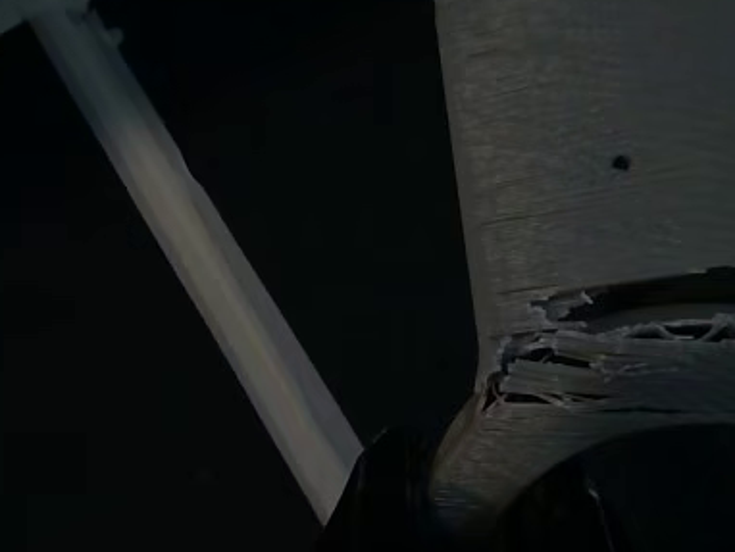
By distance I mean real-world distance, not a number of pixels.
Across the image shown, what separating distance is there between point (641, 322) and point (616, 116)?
2.3 cm

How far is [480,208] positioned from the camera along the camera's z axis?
0.087 meters

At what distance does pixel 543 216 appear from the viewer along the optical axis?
85mm

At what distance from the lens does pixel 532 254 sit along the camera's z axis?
0.084m

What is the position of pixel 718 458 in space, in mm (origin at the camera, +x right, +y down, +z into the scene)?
(40, 21, 87)

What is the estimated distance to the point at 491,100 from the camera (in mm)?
90

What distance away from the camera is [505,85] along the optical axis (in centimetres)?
9.0

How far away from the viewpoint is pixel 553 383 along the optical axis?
8.0 cm

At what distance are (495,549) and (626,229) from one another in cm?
3.6

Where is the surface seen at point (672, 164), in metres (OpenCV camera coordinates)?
(0.032, -0.012, 0.083)

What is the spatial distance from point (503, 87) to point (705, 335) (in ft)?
0.116

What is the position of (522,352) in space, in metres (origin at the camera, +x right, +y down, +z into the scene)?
(0.016, 0.008, 0.081)

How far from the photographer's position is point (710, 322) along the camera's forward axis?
0.076 meters

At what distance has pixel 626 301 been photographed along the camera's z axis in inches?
3.17

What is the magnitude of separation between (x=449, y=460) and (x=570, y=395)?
0.59 inches

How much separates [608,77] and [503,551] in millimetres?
52

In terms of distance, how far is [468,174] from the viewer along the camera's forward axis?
89mm

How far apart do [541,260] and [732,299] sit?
0.019 meters
